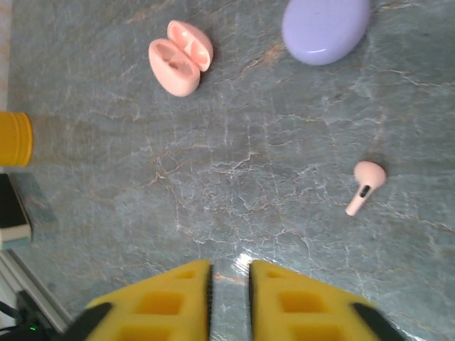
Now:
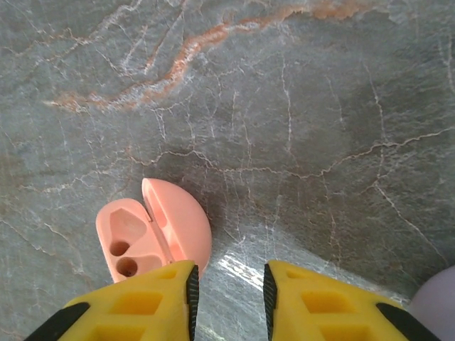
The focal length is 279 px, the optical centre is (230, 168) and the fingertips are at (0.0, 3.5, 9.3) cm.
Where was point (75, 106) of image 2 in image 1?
[142, 17]
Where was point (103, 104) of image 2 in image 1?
[156, 8]
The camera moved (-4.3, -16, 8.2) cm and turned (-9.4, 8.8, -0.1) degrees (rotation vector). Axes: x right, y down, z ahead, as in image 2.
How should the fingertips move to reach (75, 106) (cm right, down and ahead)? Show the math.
Match in image 1: (142, 17)
Lens distortion: small
With the camera's turn undone = (142, 17) rotated by (9.4, -8.8, 0.1) degrees = (78, -63)
Parallax in y = -63 - 106 = -169 px
Pixels from centre = -63 - 168 = -231 px
Depth = (focal length * move down - pixels from centre * move ahead) / parallax = (279 * (-16) - (-231) * 8.2) / (-169) = (-4464 - (-1894.2)) / (-169) = -2569.8 / (-169) = 15.2 cm
Right of the camera ~ -8.6 cm
Down from the camera ~ -3.4 cm
From the fingertips = (right, down, depth) - fingertips = (-8.6, -3.4, 15.2) - (0.0, 3.5, 9.3) = (-8.6, -6.9, 5.9) cm
Would closing now pinch that exact spot? no
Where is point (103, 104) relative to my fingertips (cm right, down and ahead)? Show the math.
Match in image 1: (156, 8)
Lens distortion: small
With the camera's turn undone = (156, 8) rotated by (9.4, -8.8, 0.1) degrees = (95, -73)
Parallax in y = -73 - 104 = -177 px
Pixels from centre = -73 - 168 = -241 px
Depth = (focal length * move down - pixels from centre * move ahead) / parallax = (279 * (-16) - (-241) * 8.2) / (-177) = (-4464 - (-1976.2)) / (-177) = -2487.8 / (-177) = 14.1 cm
Right of the camera = (x - centre x) * depth / focal length = (103 - 230) * 14.1 / 279 = -6.4 cm
Down from the camera = (y - centre y) * depth / focal length = (104 - 168) * 14.1 / 279 = -3.2 cm
From the fingertips = (right, down, depth) - fingertips = (-6.4, -3.2, 14.1) - (0.0, 3.5, 9.3) = (-6.4, -6.7, 4.8) cm
Would closing now pinch that exact spot? no
